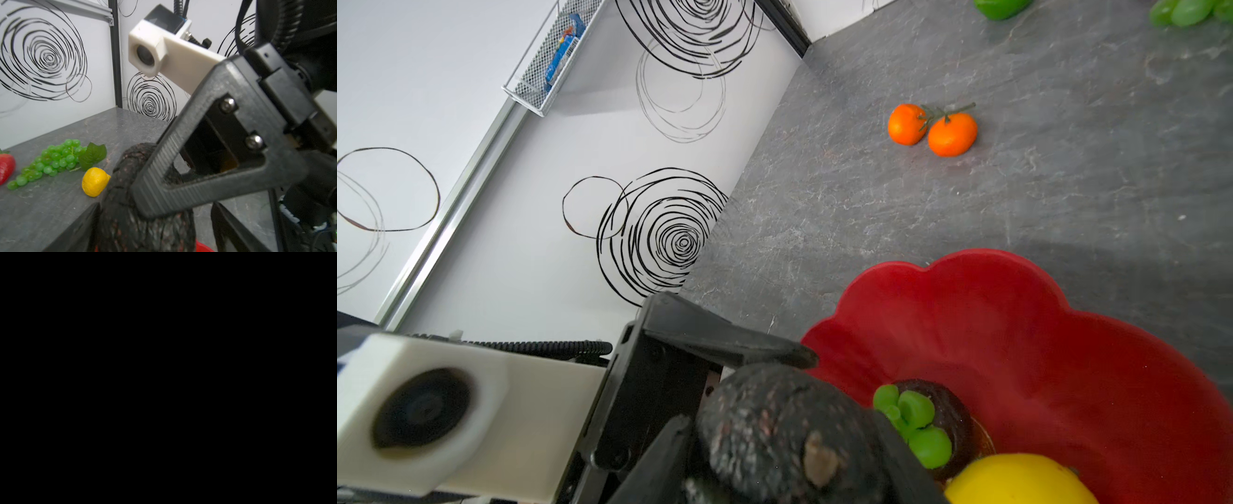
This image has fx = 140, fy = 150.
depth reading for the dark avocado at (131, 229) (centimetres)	6
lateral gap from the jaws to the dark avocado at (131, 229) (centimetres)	left: 1
